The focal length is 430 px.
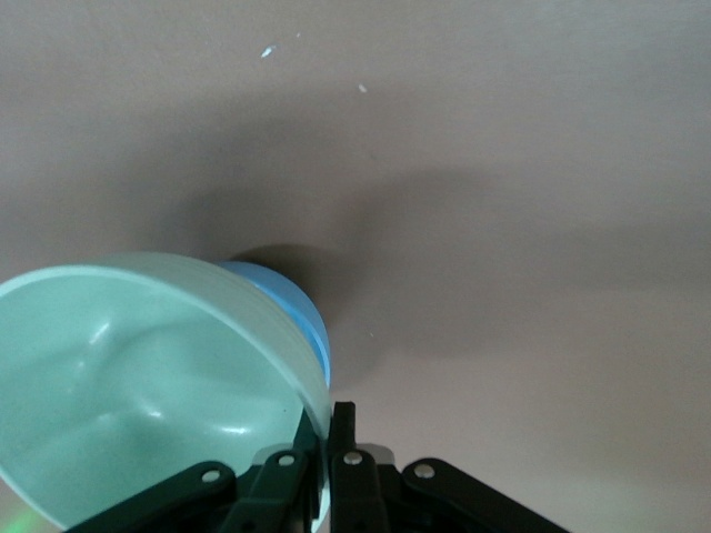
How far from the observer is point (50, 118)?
0.933ft

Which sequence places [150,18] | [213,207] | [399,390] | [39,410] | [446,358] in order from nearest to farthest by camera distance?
[39,410] → [150,18] → [213,207] → [446,358] → [399,390]

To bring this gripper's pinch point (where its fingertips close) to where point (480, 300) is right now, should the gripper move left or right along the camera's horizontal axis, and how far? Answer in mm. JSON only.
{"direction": "right", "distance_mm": 94}

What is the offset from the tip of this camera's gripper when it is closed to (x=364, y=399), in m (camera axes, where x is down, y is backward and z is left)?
(0.047, -0.186, -0.016)

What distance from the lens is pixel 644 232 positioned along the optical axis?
0.257 meters

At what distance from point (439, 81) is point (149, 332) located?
195mm

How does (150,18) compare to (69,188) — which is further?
(69,188)

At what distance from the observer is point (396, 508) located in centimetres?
10.7

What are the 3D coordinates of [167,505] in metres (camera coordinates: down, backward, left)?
(0.054, -0.097, 0.044)

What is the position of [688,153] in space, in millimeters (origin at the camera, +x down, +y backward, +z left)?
(-63, -234, -182)

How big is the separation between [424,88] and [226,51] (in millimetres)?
118

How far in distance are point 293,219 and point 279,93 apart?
79mm

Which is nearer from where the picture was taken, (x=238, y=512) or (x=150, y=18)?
(x=238, y=512)

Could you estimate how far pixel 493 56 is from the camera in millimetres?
229

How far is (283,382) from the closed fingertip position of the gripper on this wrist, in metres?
0.034

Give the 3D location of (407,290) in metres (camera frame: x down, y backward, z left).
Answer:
(0.015, -0.300, -0.034)

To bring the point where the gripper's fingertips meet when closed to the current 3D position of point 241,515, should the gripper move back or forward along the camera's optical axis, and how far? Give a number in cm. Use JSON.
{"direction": "back", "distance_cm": 7.5}

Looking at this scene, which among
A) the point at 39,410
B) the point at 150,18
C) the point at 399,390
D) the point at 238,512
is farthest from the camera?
the point at 399,390

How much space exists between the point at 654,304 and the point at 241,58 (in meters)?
0.300

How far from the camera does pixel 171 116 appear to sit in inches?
10.67

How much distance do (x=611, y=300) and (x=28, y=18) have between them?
404mm

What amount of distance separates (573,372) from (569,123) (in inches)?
6.90

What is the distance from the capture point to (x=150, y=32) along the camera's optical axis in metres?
0.251

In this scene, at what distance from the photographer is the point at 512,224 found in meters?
0.268

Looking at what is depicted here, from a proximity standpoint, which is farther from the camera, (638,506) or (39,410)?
(638,506)

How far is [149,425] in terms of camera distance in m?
0.186

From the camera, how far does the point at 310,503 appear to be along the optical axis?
122mm
